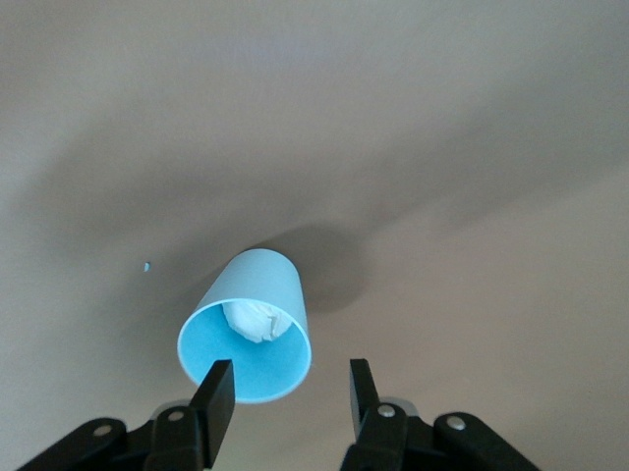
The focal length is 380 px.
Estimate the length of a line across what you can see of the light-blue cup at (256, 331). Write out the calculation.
Real size ~ 7.1 cm
Edge pixels: (205, 295), (309, 368)
Size in pixels = sqrt((309 - 205)**2 + (368 - 295)**2) = 127 px
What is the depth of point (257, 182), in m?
0.261
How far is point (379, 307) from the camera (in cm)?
30.5
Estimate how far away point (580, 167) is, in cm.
25.6
